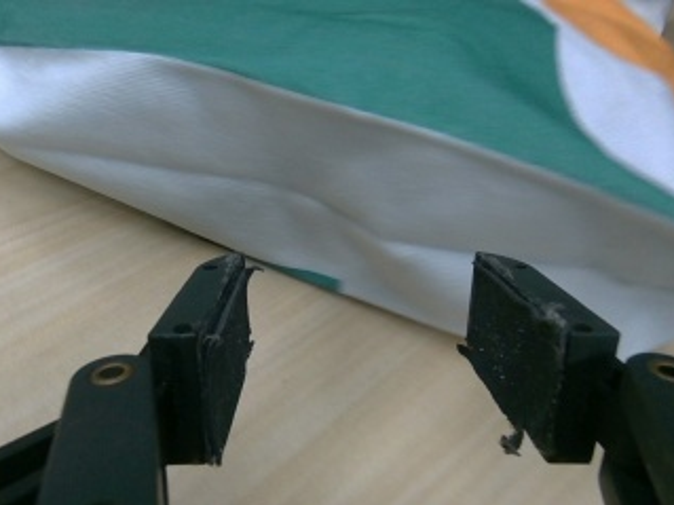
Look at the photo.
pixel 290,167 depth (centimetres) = 15.2
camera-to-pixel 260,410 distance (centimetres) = 14.5
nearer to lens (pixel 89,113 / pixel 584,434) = pixel 584,434
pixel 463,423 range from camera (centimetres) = 15.9
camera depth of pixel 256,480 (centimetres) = 13.4
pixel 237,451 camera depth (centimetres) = 13.7
